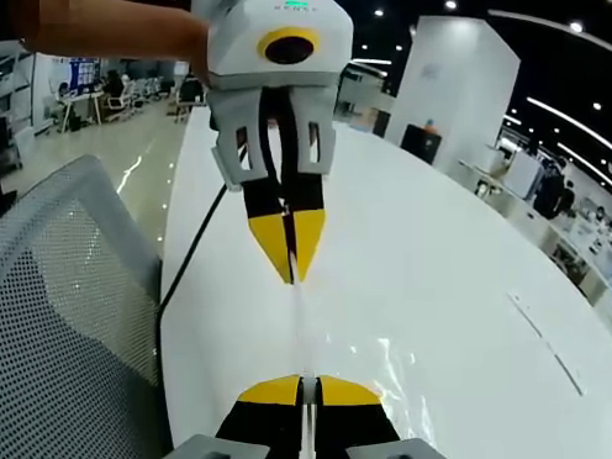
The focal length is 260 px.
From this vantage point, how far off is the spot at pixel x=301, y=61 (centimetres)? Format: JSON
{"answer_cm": 11.3}
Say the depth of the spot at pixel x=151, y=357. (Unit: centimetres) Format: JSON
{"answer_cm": 20.9}
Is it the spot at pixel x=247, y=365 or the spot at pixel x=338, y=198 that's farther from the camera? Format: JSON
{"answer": "spot at pixel x=338, y=198"}
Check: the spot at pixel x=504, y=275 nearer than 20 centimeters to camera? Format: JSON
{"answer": false}
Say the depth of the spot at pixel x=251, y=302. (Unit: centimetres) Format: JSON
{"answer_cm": 27.7}
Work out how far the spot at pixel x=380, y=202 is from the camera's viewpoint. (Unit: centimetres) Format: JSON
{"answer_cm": 61.5}
